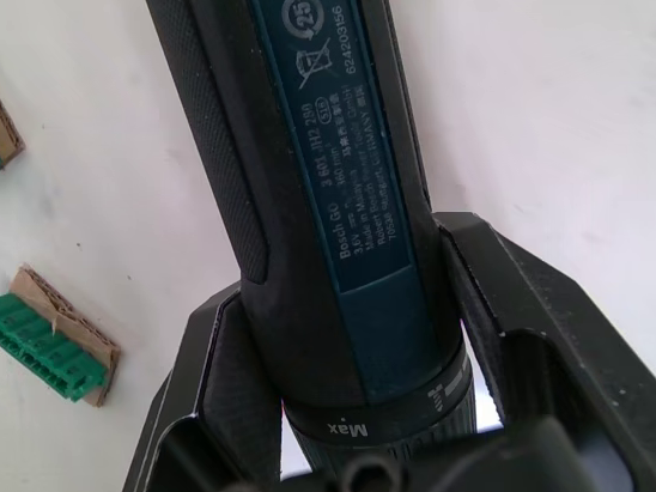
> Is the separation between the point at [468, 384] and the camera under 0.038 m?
no
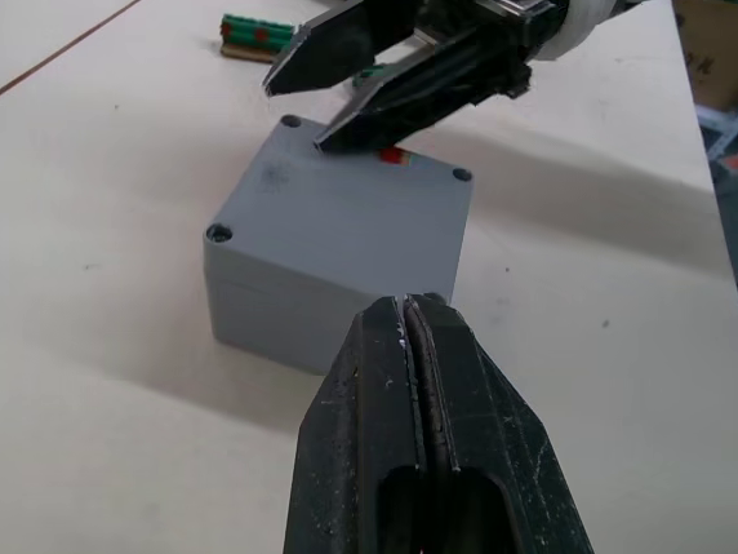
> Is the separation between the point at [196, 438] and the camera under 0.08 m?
no
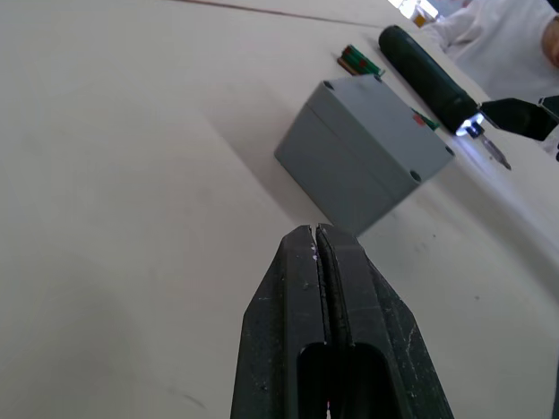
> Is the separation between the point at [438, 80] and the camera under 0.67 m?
yes
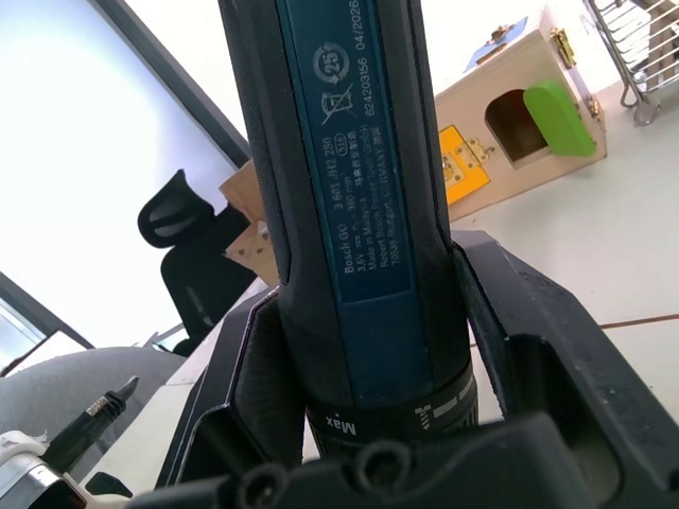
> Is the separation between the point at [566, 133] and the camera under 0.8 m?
yes
